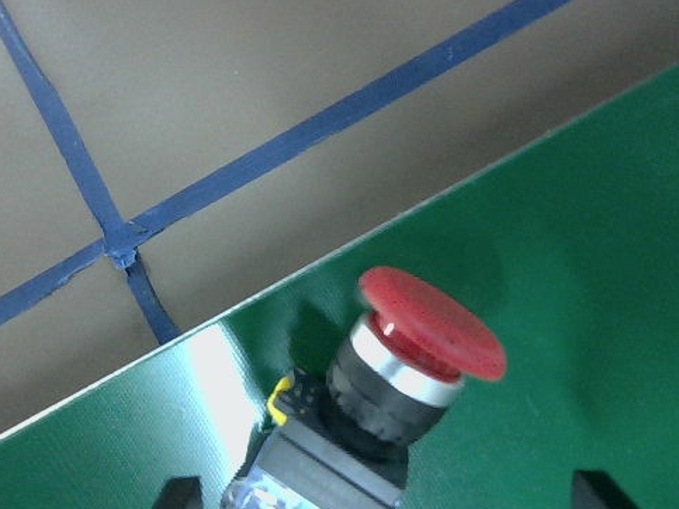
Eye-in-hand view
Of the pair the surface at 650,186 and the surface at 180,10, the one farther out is the surface at 180,10.
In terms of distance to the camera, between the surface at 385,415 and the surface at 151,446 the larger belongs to the surface at 151,446.
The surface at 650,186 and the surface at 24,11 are 0.24 meters apart.
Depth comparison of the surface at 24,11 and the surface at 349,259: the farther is the surface at 24,11.
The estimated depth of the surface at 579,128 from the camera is 0.17 meters.
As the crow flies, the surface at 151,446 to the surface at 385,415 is 0.08 meters.
